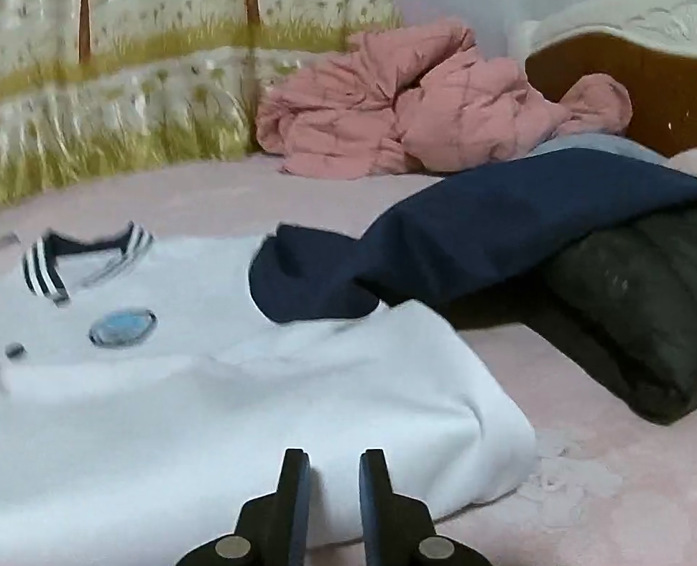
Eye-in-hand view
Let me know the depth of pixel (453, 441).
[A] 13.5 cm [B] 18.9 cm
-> A
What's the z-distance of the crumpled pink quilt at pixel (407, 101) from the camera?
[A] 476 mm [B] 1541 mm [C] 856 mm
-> C
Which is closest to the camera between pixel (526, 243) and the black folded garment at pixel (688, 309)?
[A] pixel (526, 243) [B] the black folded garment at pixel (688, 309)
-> B
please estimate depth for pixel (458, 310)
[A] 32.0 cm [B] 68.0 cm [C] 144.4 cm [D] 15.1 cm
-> A
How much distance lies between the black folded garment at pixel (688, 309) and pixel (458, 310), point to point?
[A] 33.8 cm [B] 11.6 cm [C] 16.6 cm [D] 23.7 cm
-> C
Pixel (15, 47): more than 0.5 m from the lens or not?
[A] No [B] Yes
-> B
